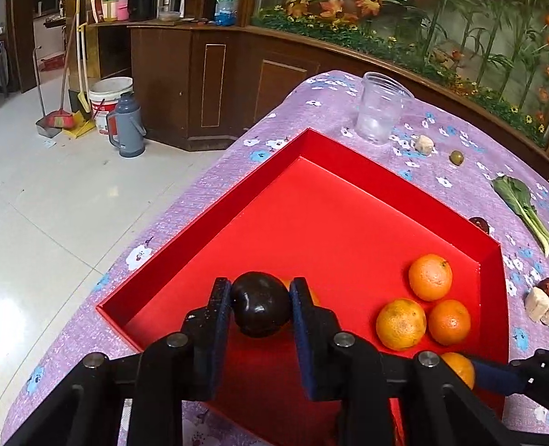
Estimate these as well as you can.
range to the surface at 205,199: 227 millimetres.
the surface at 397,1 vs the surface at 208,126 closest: The surface at 397,1.
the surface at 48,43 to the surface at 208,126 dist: 3334 millimetres.
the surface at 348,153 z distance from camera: 251 millimetres.
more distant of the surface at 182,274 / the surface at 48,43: The surface at 48,43.
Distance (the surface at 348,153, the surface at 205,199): 137 millimetres.
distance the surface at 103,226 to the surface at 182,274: 1162 millimetres.
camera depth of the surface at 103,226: 1085 millimetres.
